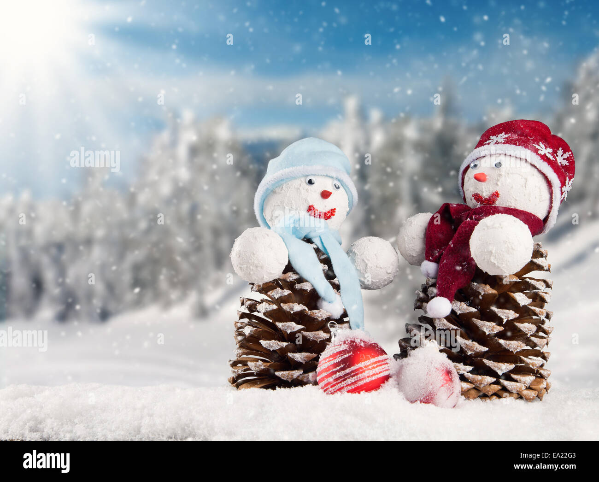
Prompt: Report the point-to-point distance between the blue knit hat at (302, 167) and the blue scarf at (313, 264). I need it in centimeters. Reply in plain English.
Response: About 8.4 cm, straight-line.

Prompt: Depth estimate for the blue scarf at (313, 264), please. I need it in centimeters. Reply in plain English.
Response: The camera is 70.1 cm from the blue scarf at (313, 264).

Prompt: Tell me how far into the scene the red scarf at (459, 242) sits, measured from the camera. I need it in centimeters. Reply in plain English.
Response: Estimated at 67.8 cm.

Prompt: Is it the case that the blue knit hat at (302, 167) is closer to the camera than point (216, 200)? Return a boolean.
Response: true

Prompt: What distance is there between the red knit hat at (532, 152) and the red scarf at (459, 242)? I need it in centimeters. Reply in plain English.
Response: Around 9.5 cm, point to point.

